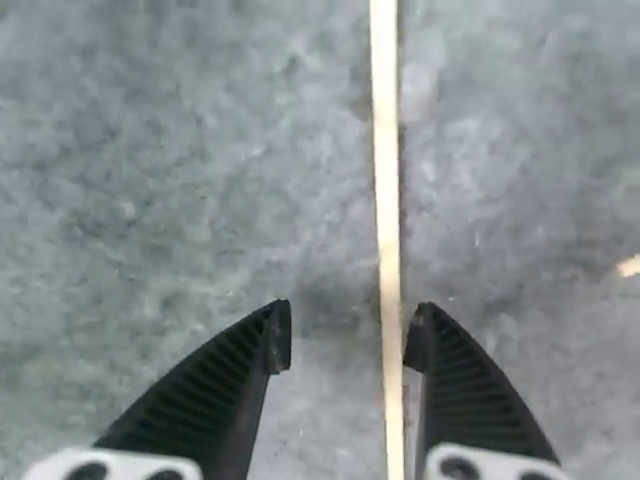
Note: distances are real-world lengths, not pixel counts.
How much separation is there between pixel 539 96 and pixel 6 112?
136 millimetres

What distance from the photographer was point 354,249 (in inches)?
5.17

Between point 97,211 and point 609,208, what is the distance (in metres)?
0.142

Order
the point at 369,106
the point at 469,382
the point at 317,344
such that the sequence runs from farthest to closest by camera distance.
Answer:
1. the point at 317,344
2. the point at 369,106
3. the point at 469,382

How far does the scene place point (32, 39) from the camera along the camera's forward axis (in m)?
0.113

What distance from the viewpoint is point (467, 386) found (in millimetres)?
95

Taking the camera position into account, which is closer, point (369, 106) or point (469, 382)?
point (469, 382)

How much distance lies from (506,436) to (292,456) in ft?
0.316

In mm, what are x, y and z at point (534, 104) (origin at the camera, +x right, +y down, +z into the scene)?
(55, -35, 117)

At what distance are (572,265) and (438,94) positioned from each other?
6.5 centimetres

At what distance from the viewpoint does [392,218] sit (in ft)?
0.416

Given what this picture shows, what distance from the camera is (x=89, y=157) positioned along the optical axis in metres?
0.122

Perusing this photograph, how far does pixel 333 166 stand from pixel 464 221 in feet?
0.132

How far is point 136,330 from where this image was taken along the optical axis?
0.461 feet

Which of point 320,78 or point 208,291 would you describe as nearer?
point 320,78

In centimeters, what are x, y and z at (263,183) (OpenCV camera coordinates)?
(-1.5, -1.5, 12.5)

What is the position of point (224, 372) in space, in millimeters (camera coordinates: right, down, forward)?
(-21, 29, 101)

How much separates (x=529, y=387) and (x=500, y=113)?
89 millimetres

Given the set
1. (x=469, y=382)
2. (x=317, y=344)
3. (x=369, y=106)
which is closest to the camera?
(x=469, y=382)

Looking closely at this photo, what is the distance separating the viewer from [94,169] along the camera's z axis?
12.3cm

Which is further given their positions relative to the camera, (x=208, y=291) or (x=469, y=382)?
(x=208, y=291)

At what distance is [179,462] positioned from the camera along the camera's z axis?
0.073 metres

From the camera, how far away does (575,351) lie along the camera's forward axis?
14.3 cm
